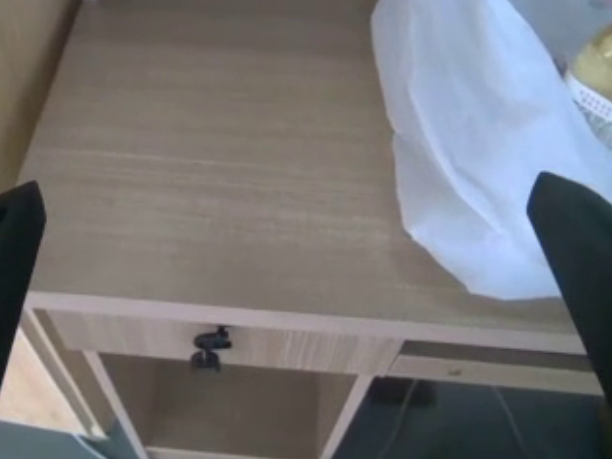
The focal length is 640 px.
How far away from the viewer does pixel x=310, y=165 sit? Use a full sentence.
The depth of pixel x=310, y=165 is 51 centimeters.

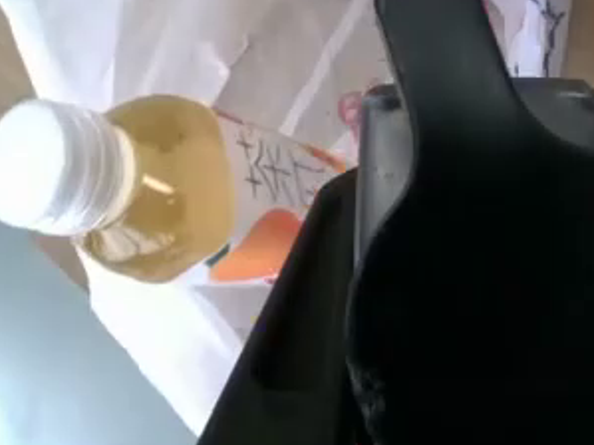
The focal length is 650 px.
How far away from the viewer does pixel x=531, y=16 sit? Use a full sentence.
The depth of pixel x=531, y=16 is 23 centimeters.

